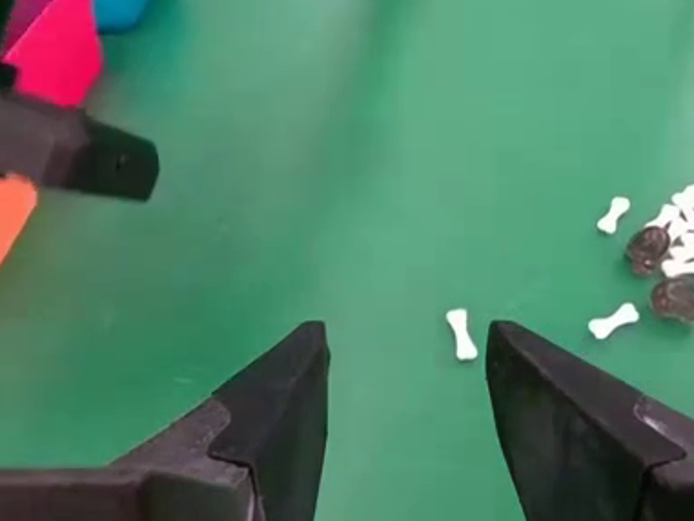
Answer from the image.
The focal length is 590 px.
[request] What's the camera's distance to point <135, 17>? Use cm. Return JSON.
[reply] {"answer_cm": 42.0}
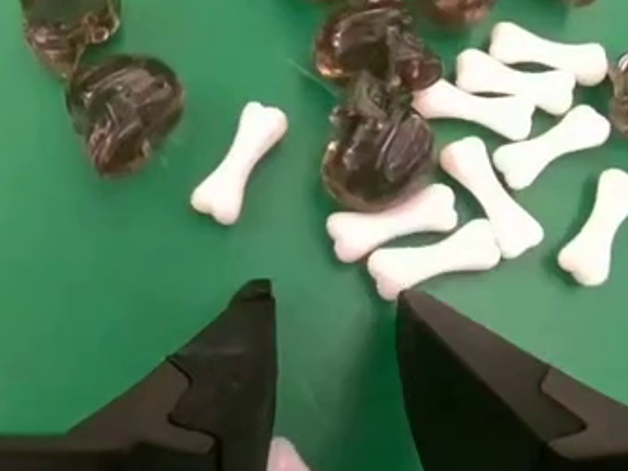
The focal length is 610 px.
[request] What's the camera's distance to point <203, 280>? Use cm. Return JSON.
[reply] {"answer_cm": 11.9}
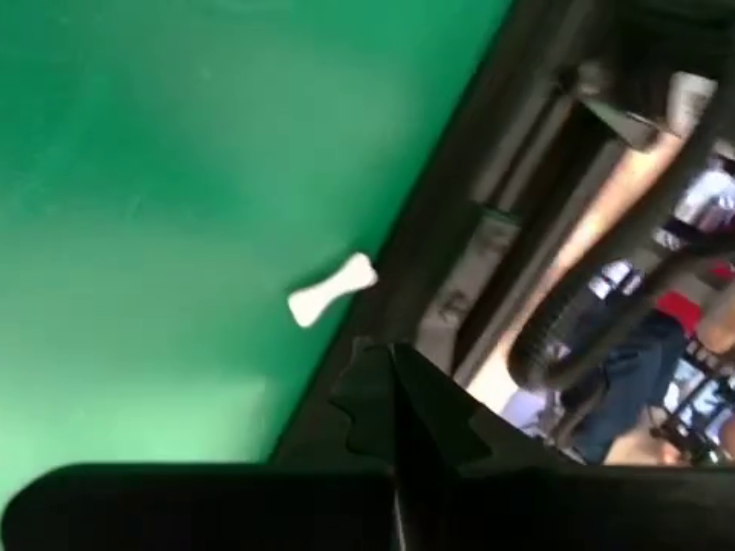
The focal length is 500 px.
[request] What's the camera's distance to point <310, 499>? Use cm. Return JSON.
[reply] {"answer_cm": 3.4}
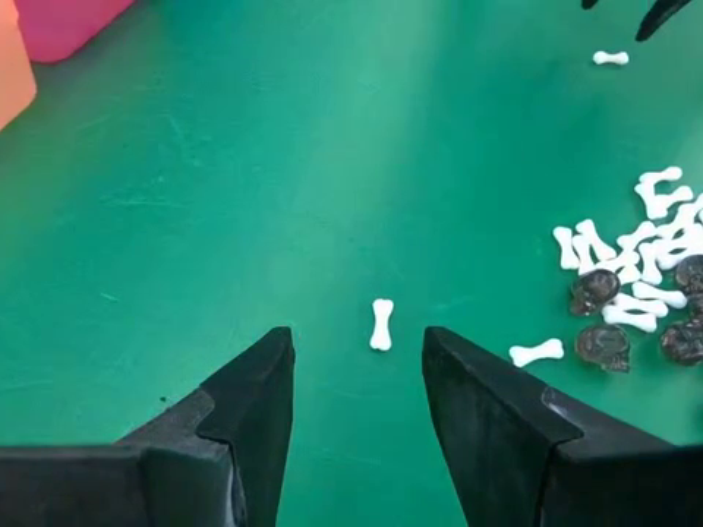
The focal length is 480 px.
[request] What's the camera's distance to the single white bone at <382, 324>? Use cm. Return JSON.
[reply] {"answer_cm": 23.1}
